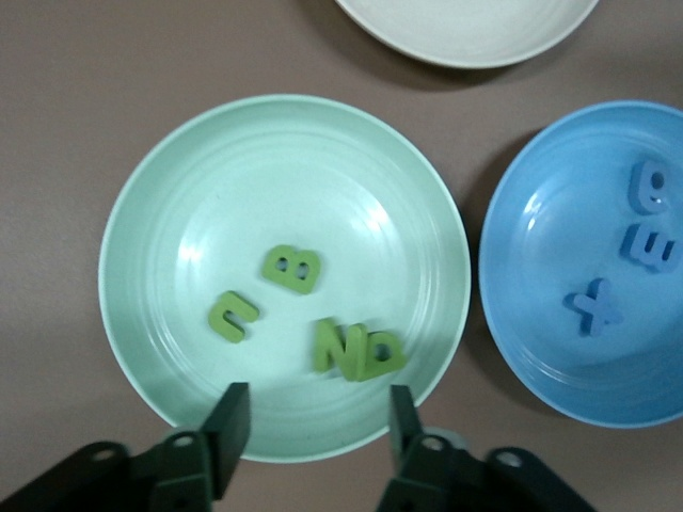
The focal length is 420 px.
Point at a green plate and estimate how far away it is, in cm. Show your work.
Pixel: (161, 213)
Edges: (116, 199), (454, 353)
Span in the image = √((454 − 116)² + (353 − 199)²) = 371 px
Physical span ≈ 19.7 cm
Distance = focal length × physical span ÷ span in the image = 420 × 19.7 ÷ 371 = 22.3 cm
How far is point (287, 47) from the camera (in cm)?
24.6
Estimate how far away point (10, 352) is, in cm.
23.0
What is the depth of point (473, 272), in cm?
26.4
